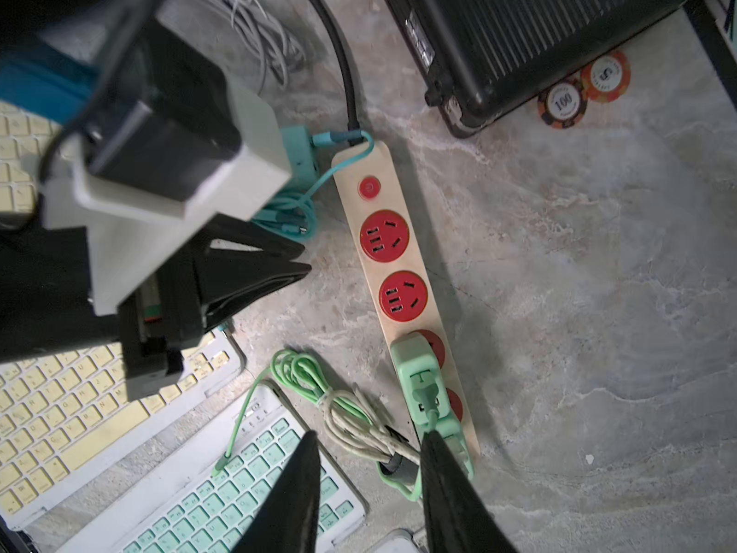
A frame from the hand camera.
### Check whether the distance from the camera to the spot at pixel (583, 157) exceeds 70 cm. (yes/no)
no

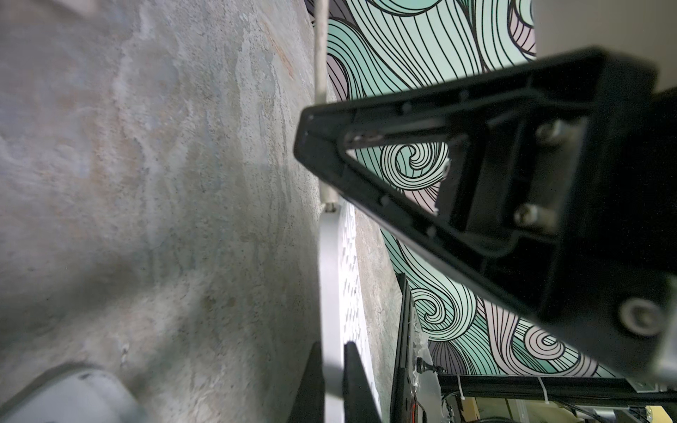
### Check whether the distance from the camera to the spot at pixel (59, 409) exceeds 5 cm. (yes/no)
yes

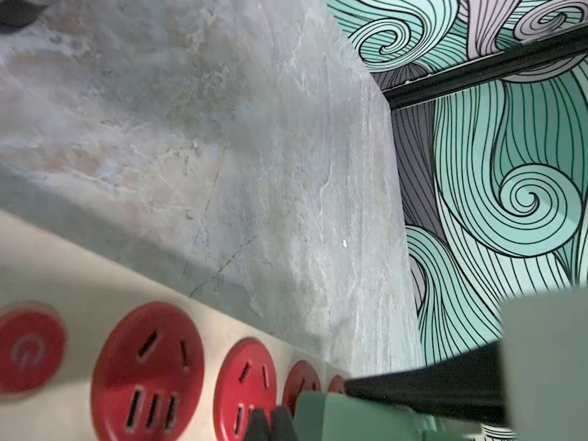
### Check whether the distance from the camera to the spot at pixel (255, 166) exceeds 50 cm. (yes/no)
no

